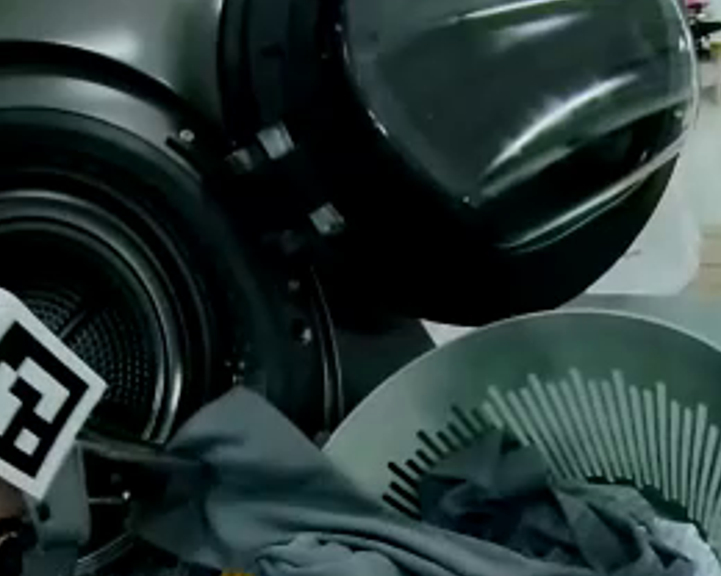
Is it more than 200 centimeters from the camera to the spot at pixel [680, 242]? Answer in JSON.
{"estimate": false}
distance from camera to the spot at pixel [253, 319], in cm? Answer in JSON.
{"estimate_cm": 37.8}
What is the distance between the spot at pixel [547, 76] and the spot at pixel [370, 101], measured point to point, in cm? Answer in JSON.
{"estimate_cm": 13.8}
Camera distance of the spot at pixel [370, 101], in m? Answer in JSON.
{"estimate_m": 0.290}
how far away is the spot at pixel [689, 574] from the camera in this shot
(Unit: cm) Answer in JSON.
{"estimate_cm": 19.7}
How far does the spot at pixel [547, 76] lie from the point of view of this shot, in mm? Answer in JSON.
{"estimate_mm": 308}
